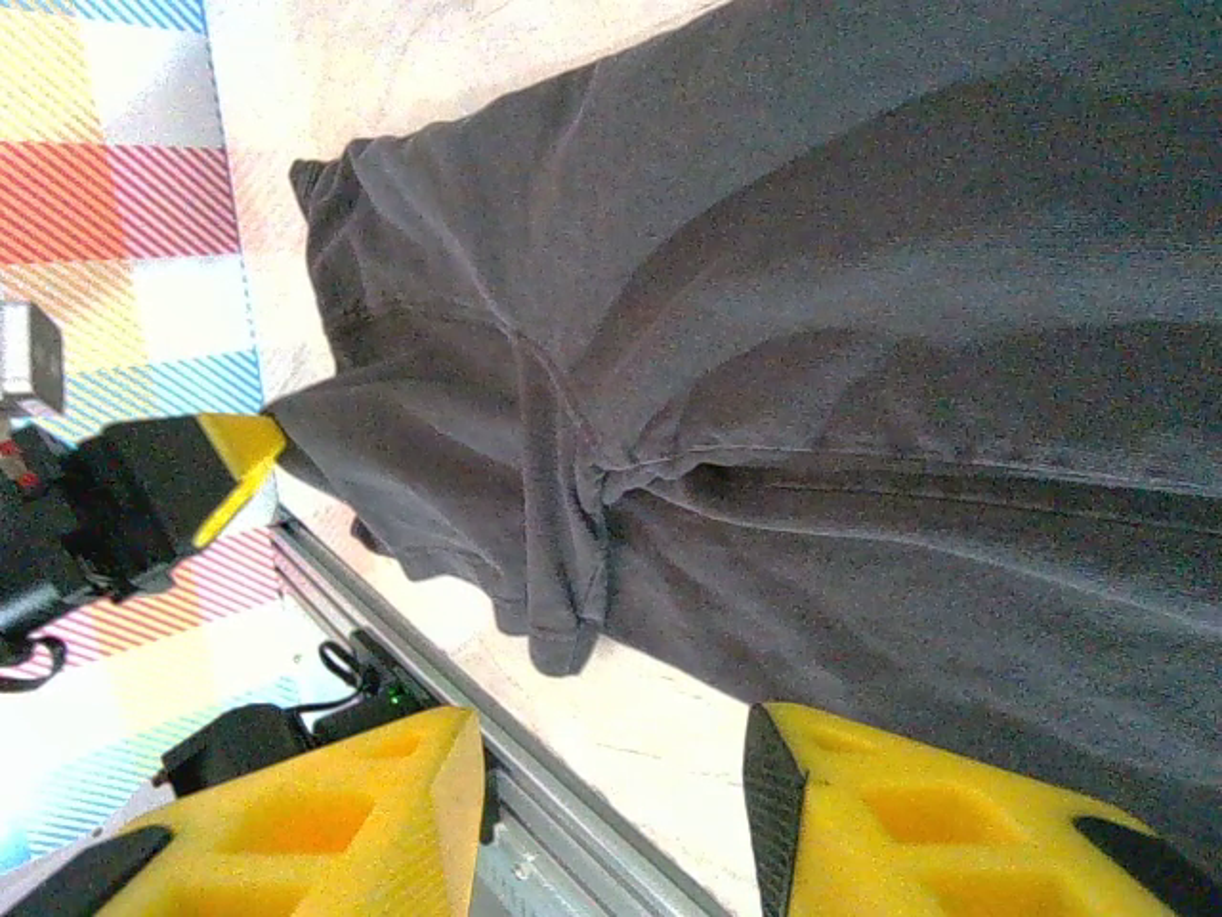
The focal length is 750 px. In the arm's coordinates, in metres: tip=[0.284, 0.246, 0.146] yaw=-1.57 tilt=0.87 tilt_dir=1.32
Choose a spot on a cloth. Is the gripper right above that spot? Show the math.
Cloth: at (778, 348)
Where the gripper would land: (1036, 504)
Error right in the image ≈ -0.077 m
Error up in the image ≈ 0.030 m
Image right, in the arm's axes = (cos(yaw), sin(yaw)) = (cos(-1.57), sin(-1.57)) = (0.001, -1.000)
Image up, in the arm's axes = (-sin(yaw), cos(yaw)) = (1.000, 0.001)
Move = error right · image right + error up · image up = -0.077 · (0.001, -1.000) + 0.030 · (1.000, 0.001) = (0.030, 0.077) m
Target = tip + move = (0.284, 0.246) + (0.030, 0.077) = (0.314, 0.323) m
Distance to move = √(0.030² + 0.077²) = 0.083 m
Lined up (within 0.02 m)? 0.083 ≥ 0.02, so no
